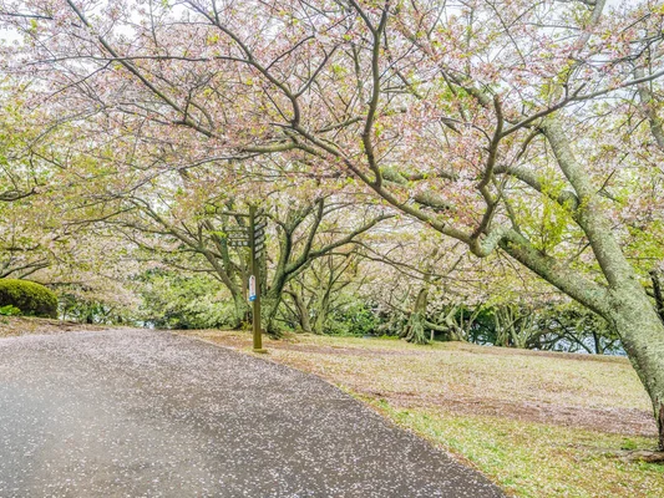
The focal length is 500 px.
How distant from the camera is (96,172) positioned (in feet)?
38.7

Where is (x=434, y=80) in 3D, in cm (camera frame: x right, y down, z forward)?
(158, -262, 774)

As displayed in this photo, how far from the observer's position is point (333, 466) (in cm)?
470

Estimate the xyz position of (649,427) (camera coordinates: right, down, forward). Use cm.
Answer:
(526, 296, 836)

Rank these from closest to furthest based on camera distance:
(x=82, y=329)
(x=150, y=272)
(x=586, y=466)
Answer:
(x=586, y=466) < (x=82, y=329) < (x=150, y=272)

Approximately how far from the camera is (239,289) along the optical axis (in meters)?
18.2

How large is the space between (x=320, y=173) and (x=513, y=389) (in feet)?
23.7

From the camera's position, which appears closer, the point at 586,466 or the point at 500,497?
the point at 500,497

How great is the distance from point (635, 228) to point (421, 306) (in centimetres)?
1375

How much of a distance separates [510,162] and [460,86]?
64.7 inches

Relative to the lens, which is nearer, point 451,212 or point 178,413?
point 178,413

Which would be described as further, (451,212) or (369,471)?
(451,212)

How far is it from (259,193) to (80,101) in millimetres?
5726

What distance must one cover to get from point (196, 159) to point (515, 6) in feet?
19.7

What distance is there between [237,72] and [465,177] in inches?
145

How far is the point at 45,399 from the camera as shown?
6175 millimetres

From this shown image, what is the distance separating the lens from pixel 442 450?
5.35 metres

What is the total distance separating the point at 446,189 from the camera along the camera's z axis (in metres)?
7.19

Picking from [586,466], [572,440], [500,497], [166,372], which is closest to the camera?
[500,497]

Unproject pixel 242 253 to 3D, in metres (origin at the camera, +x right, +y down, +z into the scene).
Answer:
(-3.21, 0.16, 17.62)

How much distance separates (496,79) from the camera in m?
6.15

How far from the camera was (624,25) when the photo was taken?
285 inches

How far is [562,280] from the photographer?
23.2ft
